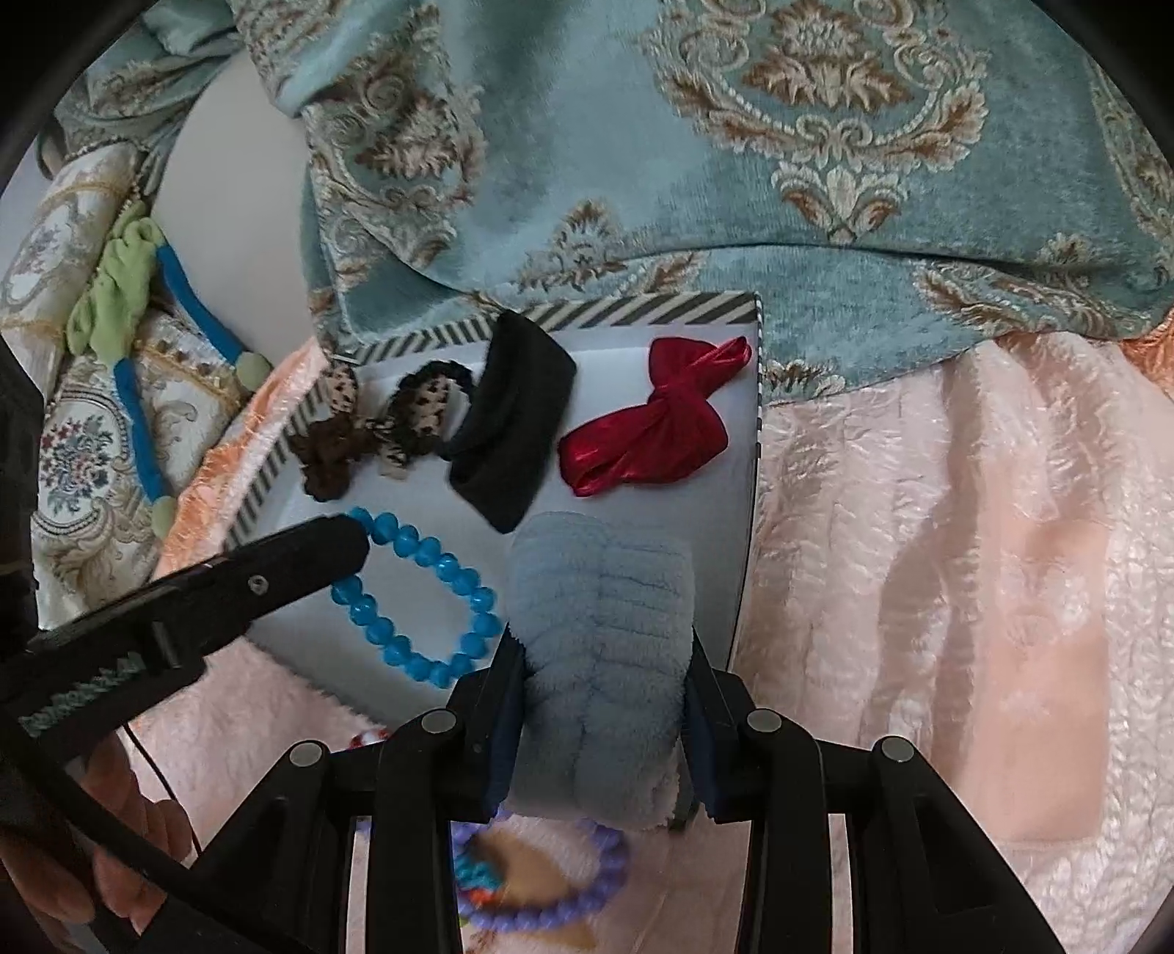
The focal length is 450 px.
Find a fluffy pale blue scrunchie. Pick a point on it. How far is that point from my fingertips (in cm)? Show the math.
Where the fingertips would meet: pixel (595, 645), depth ≈ 12.9 cm
Fluffy pale blue scrunchie: pixel (601, 597), depth ≈ 10.4 cm
Ahead = object depth - fingertip depth = 10.4 - 12.9 = -2.5 cm
Right of the fingertips ≈ 0.1 cm
Down from the fingertips ≈ -1.9 cm
Distance = sqrt(ahead^2 + right^2 + down^2) = sqrt((-2.5)^2 + 0.1^2 + (-1.9)^2) = 3.1 cm
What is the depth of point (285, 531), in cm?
10.6
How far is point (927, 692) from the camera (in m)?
0.110
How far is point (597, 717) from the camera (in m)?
0.091
